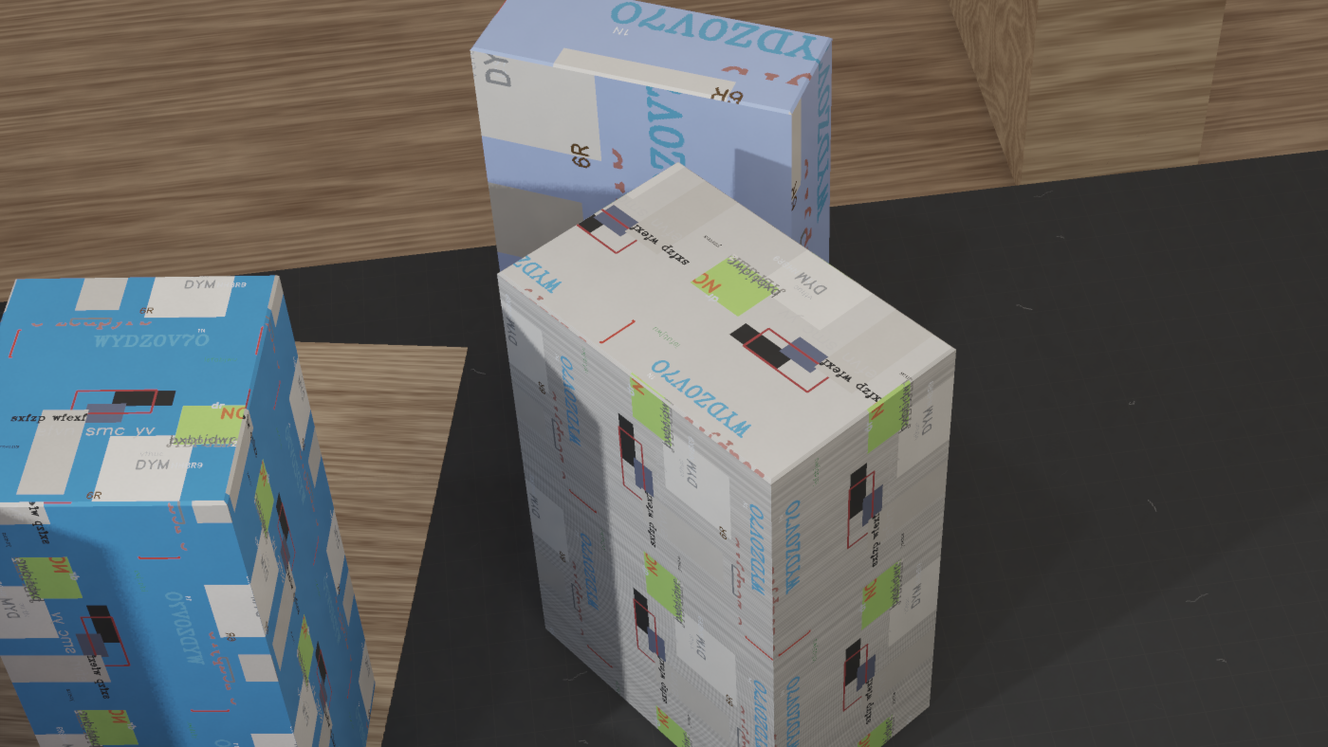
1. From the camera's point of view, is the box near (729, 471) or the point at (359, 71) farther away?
The point at (359, 71)
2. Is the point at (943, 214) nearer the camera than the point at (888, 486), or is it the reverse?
The point at (888, 486)
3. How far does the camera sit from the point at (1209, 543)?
27.5 in
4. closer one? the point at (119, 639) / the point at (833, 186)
The point at (119, 639)
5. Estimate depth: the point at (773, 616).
21.8 in
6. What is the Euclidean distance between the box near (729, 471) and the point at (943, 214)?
12.3 in
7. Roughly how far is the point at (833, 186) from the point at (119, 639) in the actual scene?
53.3 in
